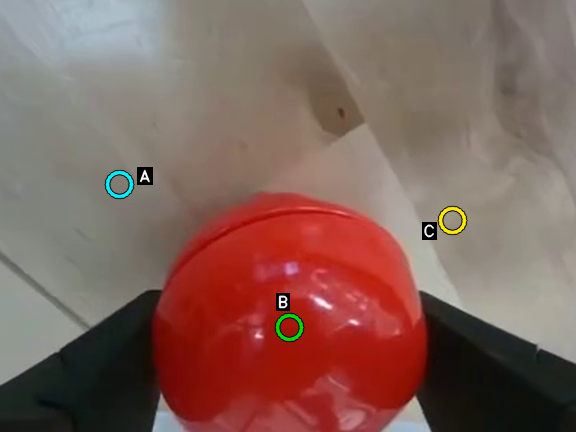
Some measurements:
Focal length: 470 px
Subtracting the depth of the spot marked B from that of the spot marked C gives 4.3 cm.
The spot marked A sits 10.2 cm from the camera.
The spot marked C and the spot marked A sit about 8.1 cm from each other.
